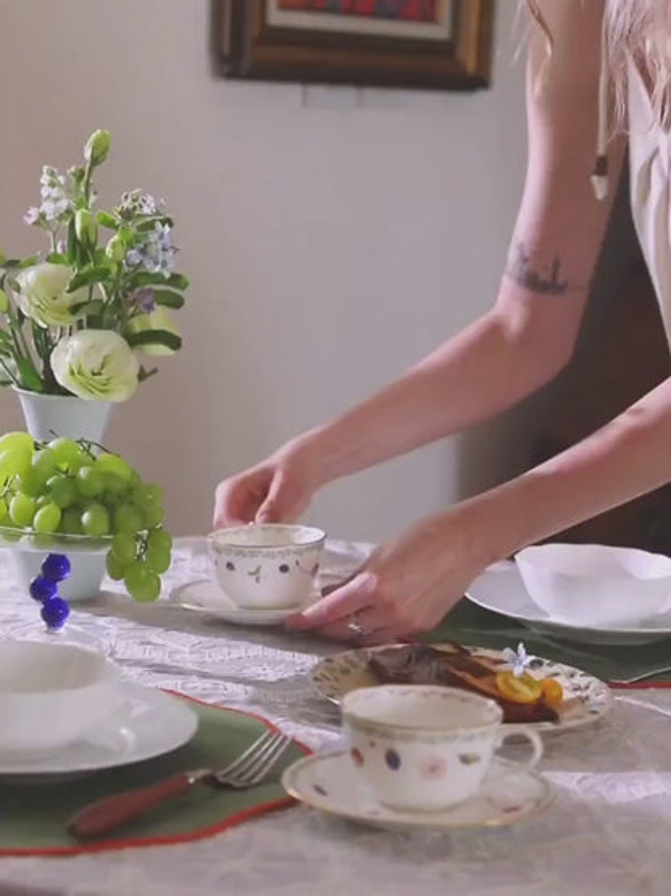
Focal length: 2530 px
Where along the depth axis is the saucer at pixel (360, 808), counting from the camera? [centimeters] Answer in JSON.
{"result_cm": 138.9}
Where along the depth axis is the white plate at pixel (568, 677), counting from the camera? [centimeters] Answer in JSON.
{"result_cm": 167.7}
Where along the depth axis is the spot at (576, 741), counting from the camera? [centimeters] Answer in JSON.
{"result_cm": 158.7}
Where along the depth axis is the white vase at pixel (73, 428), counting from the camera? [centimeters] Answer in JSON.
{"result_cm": 192.2}
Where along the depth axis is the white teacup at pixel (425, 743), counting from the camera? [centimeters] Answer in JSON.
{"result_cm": 137.0}
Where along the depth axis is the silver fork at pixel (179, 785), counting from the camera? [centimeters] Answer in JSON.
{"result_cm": 142.0}
